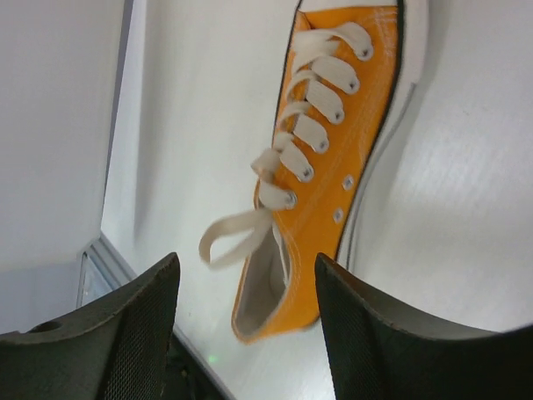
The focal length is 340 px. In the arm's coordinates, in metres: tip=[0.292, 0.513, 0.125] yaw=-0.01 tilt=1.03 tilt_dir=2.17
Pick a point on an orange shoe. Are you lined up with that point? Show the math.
Orange shoe: at (354, 61)
Where the gripper would land, going straight down: (325, 240)
Gap right in the image ~ 0.019 m
Gap up in the image ~ 0.093 m
Image right, in the arm's axes = (cos(yaw), sin(yaw)) = (cos(-0.01), sin(-0.01)) = (1.000, -0.010)
Image up, in the arm's axes = (-sin(yaw), cos(yaw)) = (0.010, 1.000)
Move = gap right * image right + gap up * image up = 0.019 * (1.000, -0.010) + 0.093 * (0.010, 1.000) = (0.020, 0.093) m
New position = tip + move = (0.292, 0.513) + (0.020, 0.093) = (0.312, 0.606) m
Distance to move = sqrt(0.020**2 + 0.093**2) = 0.095 m
Lined up (within 0.02 m)? 0.095 >= 0.02, so no
